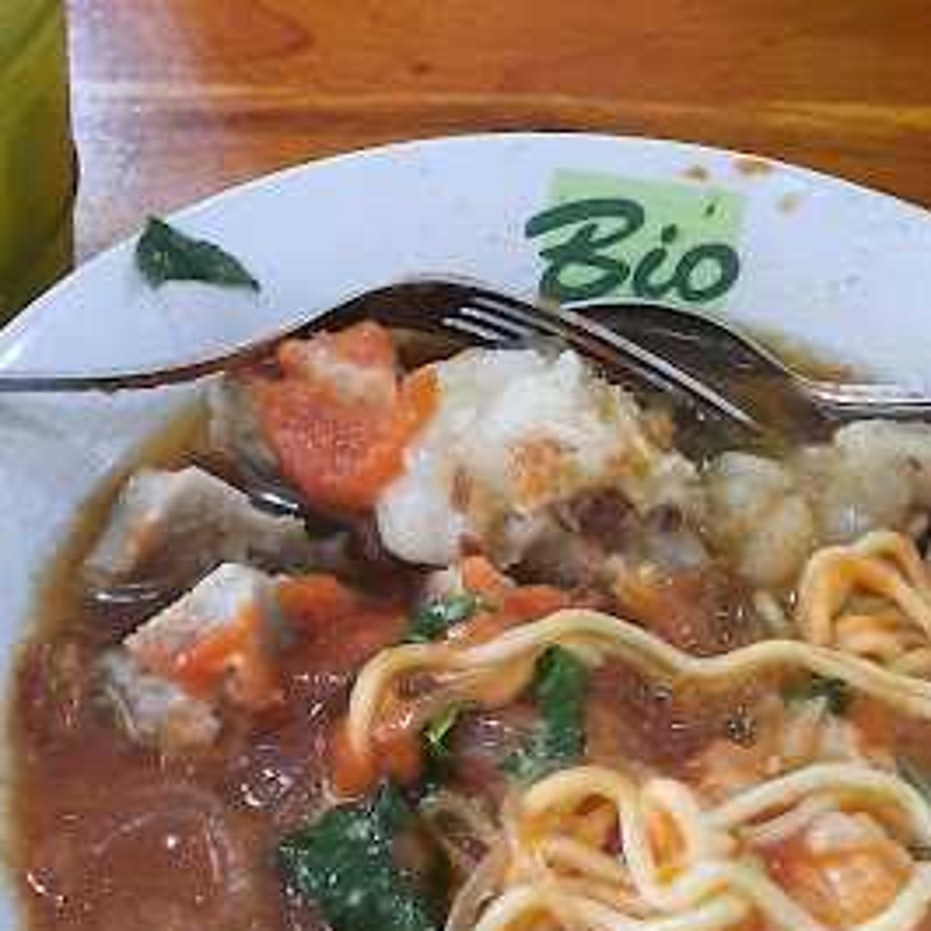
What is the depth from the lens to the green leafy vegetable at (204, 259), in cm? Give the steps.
Opposite edges: (137, 235), (255, 292)
True span across the view ~ 2.2 cm
Apparent span = sqrt((255 - 137)**2 + (292 - 235)**2) = 131 px
Focal length ~ 1930 px
Distance = focal length * true span / apparent span = 1930 * 2.2 / 131 = 32.4 cm
